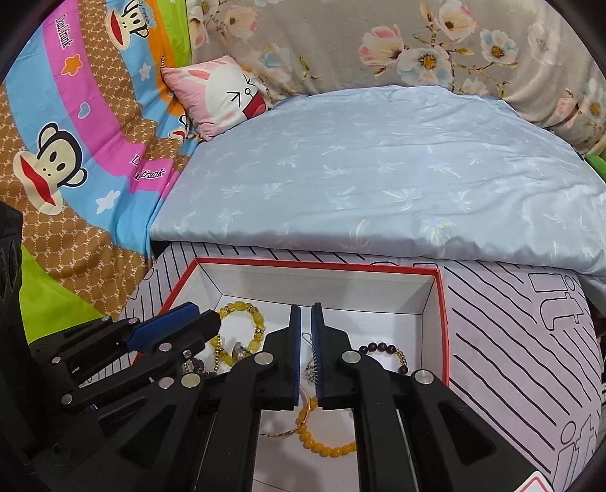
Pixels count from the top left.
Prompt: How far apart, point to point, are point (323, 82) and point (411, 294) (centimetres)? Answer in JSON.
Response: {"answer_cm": 93.3}

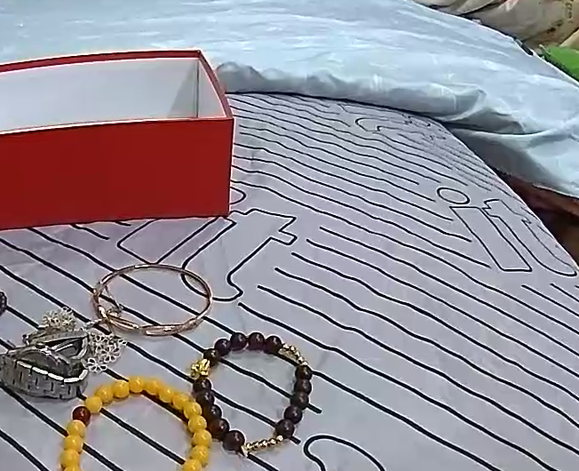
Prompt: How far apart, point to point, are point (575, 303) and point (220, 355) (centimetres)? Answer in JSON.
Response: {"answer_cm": 24.1}

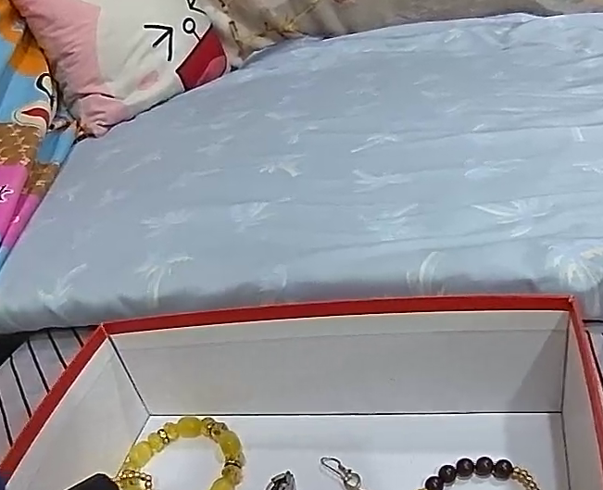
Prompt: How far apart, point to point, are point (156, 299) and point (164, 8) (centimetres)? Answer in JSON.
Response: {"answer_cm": 73.8}

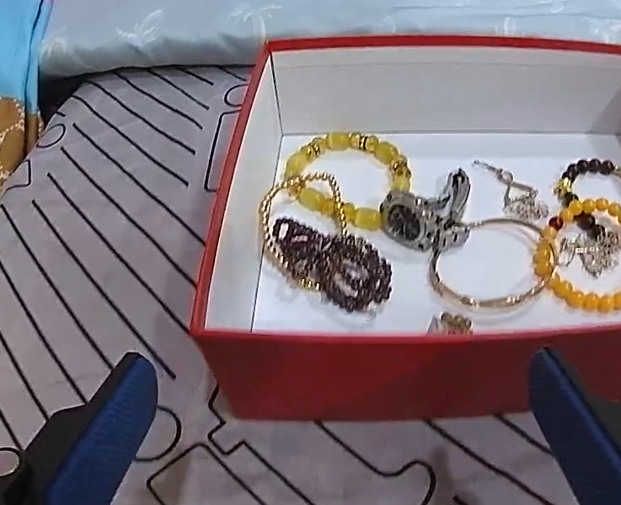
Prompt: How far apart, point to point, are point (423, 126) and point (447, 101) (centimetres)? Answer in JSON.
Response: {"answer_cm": 2.1}

